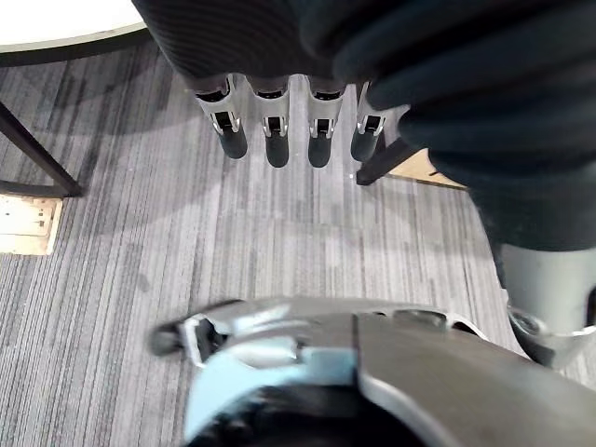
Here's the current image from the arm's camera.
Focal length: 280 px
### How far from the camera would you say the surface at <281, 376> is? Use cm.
13.1

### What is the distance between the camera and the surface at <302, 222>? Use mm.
654

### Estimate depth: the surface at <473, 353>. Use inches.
4.6

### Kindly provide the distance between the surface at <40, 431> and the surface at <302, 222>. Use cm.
60.5

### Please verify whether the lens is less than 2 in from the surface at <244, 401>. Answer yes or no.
no

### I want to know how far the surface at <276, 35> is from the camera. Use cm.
7.0

